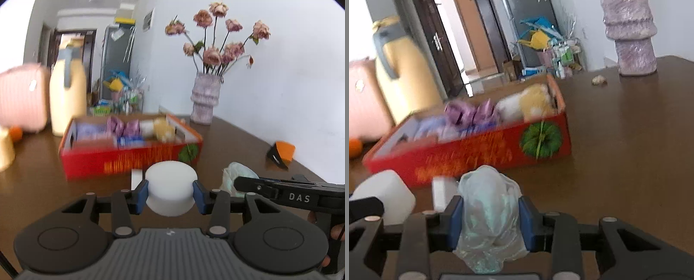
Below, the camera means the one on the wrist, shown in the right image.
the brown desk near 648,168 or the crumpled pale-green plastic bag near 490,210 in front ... The crumpled pale-green plastic bag.
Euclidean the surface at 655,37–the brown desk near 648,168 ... 0.729 m.
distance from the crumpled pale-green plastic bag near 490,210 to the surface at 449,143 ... 0.242 m.
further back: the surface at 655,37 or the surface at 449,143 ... The surface at 655,37.
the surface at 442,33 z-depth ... 4.335 m.
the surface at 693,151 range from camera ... 0.290 m.
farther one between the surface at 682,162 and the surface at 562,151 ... The surface at 562,151.
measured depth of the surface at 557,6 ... 2.514 m.
